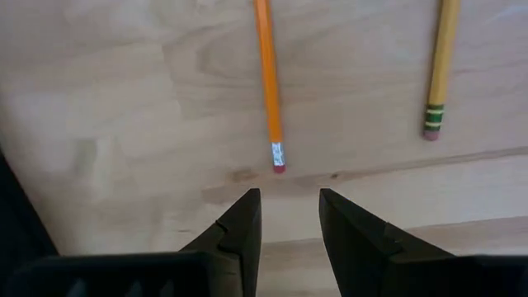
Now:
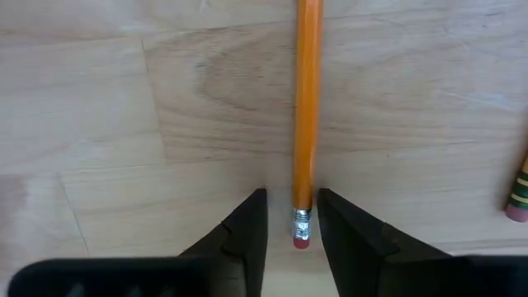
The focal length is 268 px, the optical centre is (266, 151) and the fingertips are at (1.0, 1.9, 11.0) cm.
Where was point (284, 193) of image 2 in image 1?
[265, 135]
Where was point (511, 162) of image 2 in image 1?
[420, 98]
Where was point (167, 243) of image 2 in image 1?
[190, 177]
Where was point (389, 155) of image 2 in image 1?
[333, 101]
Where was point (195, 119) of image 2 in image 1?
[200, 87]
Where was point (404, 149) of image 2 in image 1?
[343, 96]
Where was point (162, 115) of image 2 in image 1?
[177, 88]
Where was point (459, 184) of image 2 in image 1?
[385, 117]
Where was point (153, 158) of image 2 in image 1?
[175, 117]
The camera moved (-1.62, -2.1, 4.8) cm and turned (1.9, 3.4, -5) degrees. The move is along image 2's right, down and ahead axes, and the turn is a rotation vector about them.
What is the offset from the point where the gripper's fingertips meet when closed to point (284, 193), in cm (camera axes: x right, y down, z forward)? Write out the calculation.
In image 1: (265, 135)
Lens distortion: small
With the camera's turn undone = (265, 135) rotated by (-1.9, -3.4, 5) degrees = (250, 143)
Disparity in y = 143 - 193 = -50 px
Pixels from centre = 143 - 151 = -8 px
Depth = (focal length * move down - pixels from centre * move ahead) / disparity = (268 * (-2.1) - (-8) * 4.8) / (-50) = (-562.8 - (-38.4)) / (-50) = -524.4 / (-50) = 10.5 cm
Right of the camera = (x - centre x) * depth / focal length = (284 - 266) * 10.5 / 268 = 0.7 cm
Down from the camera = (y - centre y) * depth / focal length = (193 - 151) * 10.5 / 268 = 1.6 cm
Offset = (right, down, depth) - fingertips = (0.7, 1.6, 10.5) - (1.0, 1.9, 11.0) = (-0.3, -0.3, -0.5) cm
Between the fingers? yes
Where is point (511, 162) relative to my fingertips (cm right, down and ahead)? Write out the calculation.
In image 1: (420, 98)
Lens distortion: small
With the camera's turn undone = (420, 98) rotated by (-1.9, -3.4, 5) degrees = (402, 121)
Disparity in x = 402 - 511 = -109 px
Pixels from centre = 402 - 266 = 136 px
Depth = (focal length * move right - pixels from centre * move ahead) / disparity = (268 * (-1.62) - 136 * 4.8) / (-109) = (-434.16 - 652.8) / (-109) = -1086.96 / (-109) = 10.0 cm
Right of the camera ≈ 9.3 cm
Down from the camera ≈ 0.4 cm
Offset = (right, down, depth) - fingertips = (9.3, 0.4, 10.0) - (1.0, 1.9, 11.0) = (8.3, -1.5, -1.0) cm
Between the fingers? no
